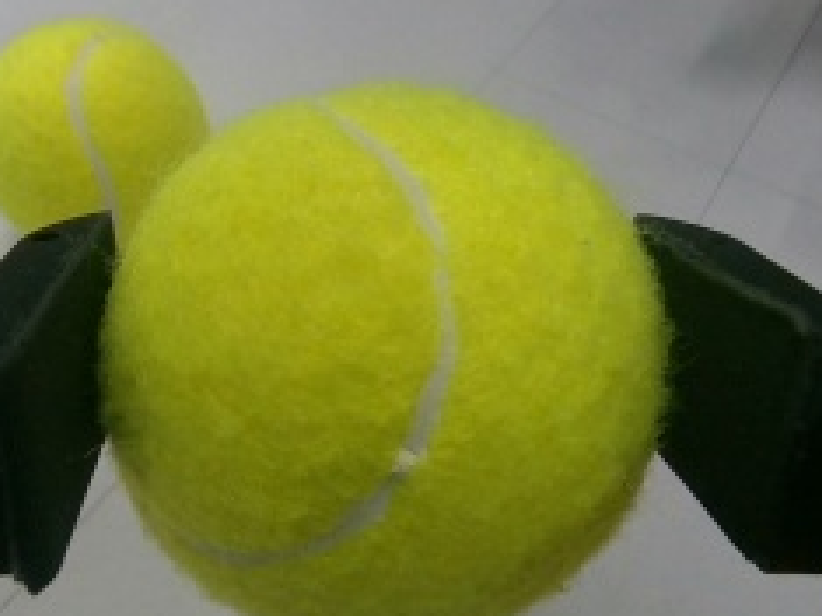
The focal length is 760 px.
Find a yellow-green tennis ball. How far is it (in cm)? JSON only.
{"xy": [386, 327], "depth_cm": 7.8}
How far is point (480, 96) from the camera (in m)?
0.29
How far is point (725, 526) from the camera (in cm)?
9.1
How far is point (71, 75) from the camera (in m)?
0.19
